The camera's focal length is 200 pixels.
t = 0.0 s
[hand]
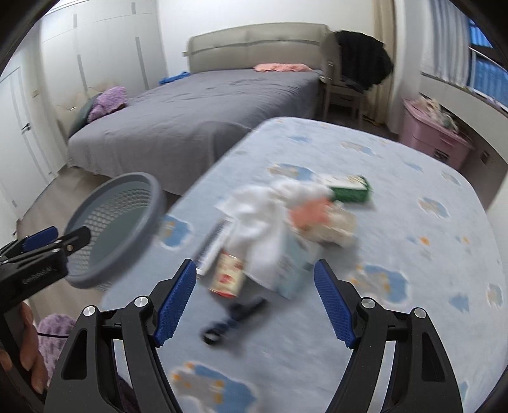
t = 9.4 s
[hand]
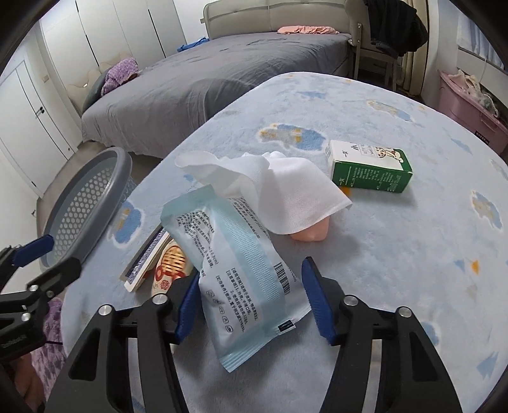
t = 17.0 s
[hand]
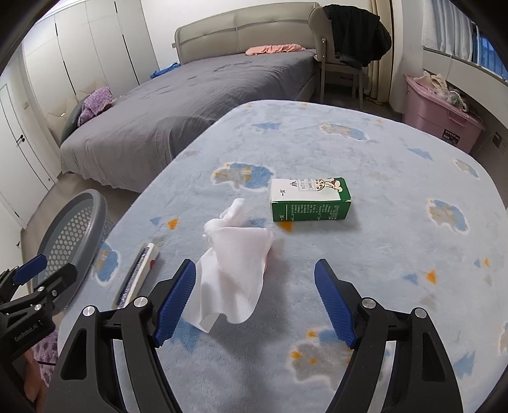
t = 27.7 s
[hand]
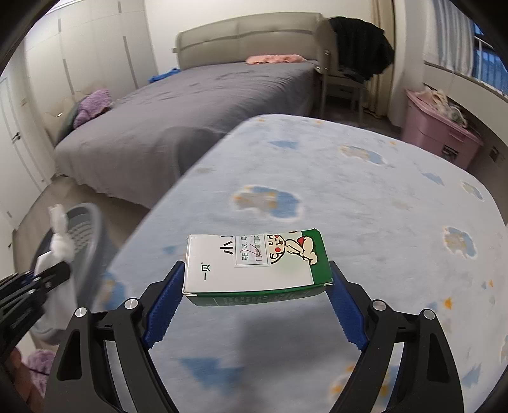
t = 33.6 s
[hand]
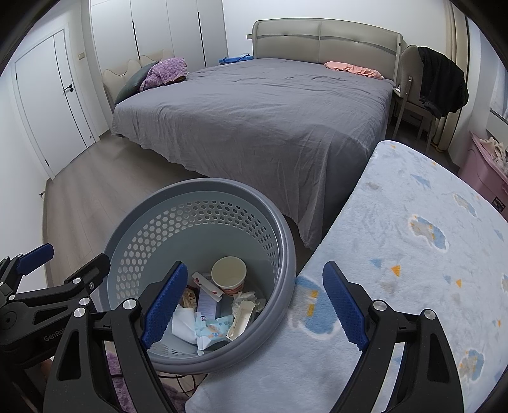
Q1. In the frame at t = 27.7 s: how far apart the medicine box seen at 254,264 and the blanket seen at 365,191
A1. 21.3 cm

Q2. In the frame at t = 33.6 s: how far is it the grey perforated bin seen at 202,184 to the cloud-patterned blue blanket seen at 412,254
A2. roughly 32.1 cm

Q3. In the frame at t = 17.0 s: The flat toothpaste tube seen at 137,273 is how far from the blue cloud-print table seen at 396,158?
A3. About 38.3 cm.

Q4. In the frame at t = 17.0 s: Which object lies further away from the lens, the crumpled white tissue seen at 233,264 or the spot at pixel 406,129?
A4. Farther: the spot at pixel 406,129

